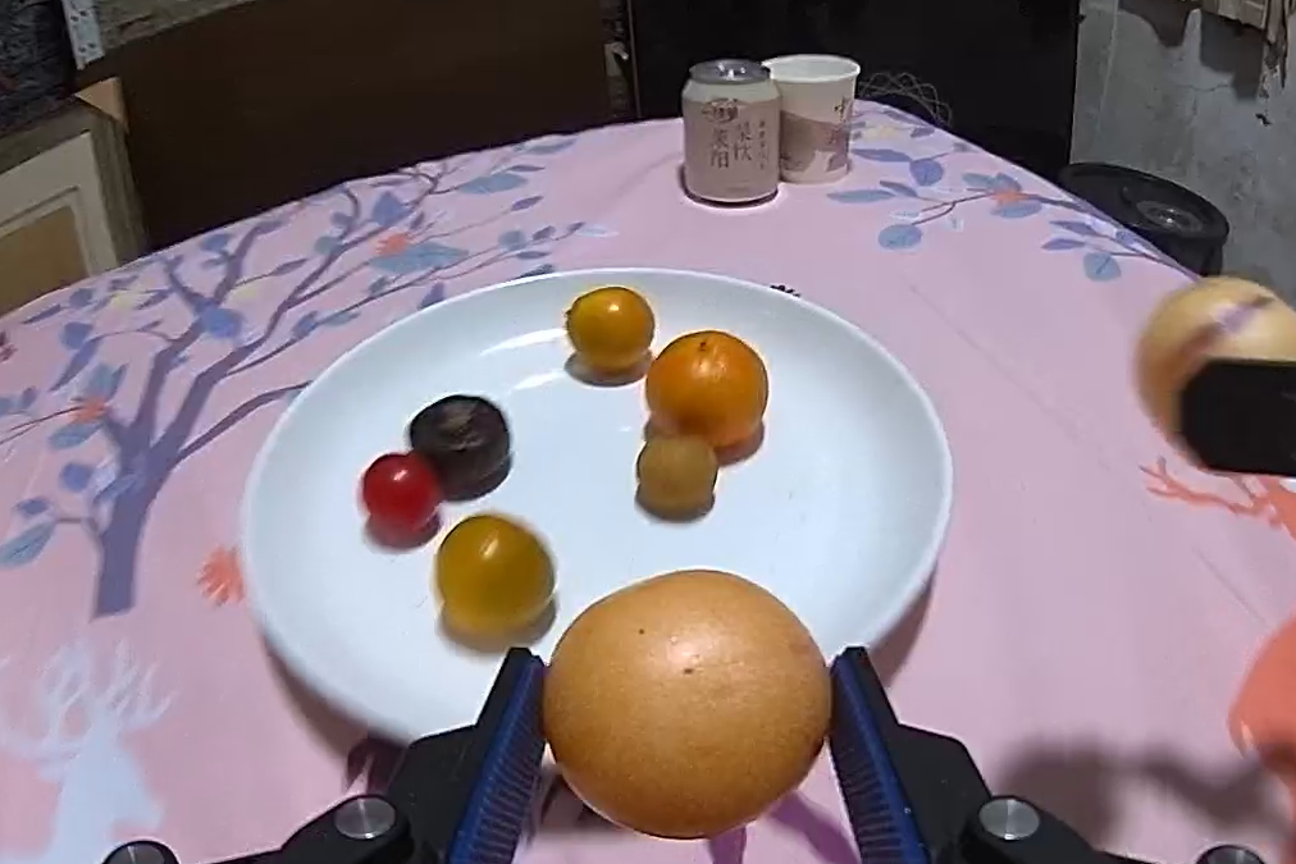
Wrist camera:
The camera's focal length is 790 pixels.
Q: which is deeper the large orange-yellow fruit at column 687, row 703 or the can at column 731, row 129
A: can
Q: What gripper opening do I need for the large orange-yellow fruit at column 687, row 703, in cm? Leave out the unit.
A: 4.2
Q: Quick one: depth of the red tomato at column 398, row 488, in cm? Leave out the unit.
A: 26.7
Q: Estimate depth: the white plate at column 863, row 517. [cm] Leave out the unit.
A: 27.7
